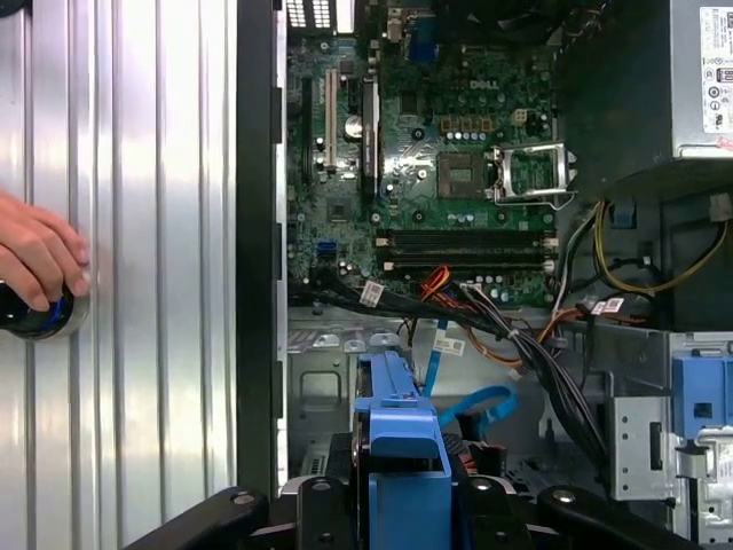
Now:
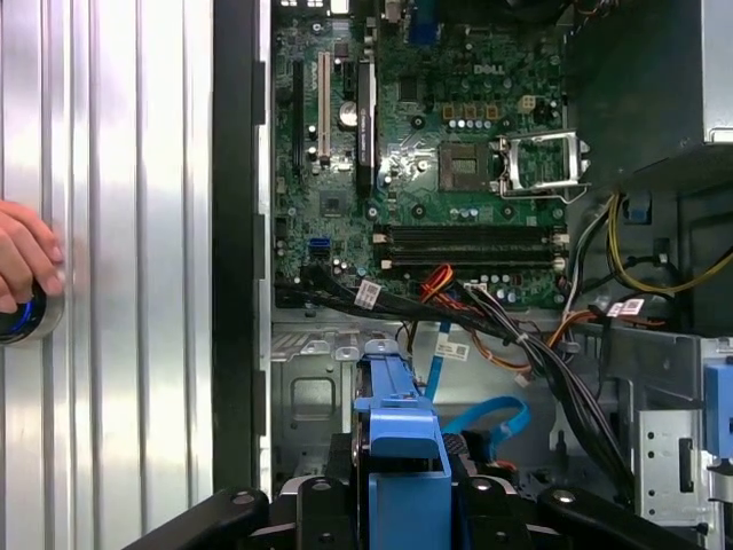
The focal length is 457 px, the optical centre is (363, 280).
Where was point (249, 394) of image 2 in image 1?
[268, 381]
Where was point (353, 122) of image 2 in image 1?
[358, 134]
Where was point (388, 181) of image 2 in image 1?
[390, 189]
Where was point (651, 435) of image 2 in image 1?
[625, 419]
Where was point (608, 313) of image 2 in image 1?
[592, 311]
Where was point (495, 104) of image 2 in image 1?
[489, 117]
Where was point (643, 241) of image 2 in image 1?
[628, 244]
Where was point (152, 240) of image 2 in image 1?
[171, 243]
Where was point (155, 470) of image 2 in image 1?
[173, 457]
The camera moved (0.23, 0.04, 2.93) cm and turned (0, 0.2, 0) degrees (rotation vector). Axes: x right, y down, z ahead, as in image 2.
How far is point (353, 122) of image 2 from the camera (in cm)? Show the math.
Same point in image 1: (358, 134)
Lens distortion: small
Without the rotation = (358, 134) rotated by (0, -0.2, 0) degrees = (356, 134)
Disparity in y = 134 − 122 = 12 px
Pixels from centre = 134 − 280 = -146 px
Depth = (focal length × move down − pixels from centre × move ahead) / disparity = (457 × 0.04 − (-146) × 2.93) / 12 = (18.28 − (-427.78)) / 12 = 446.06 / 12 = 37.2 cm
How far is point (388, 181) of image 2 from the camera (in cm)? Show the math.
Same point in image 1: (390, 189)
Lens distortion: small
Without the rotation = (390, 189) rotated by (0, -0.2, 0) degrees = (388, 189)
Disparity in y = 189 − 181 = 8 px, too small to triangulate
Depth ≈ 37.0 cm
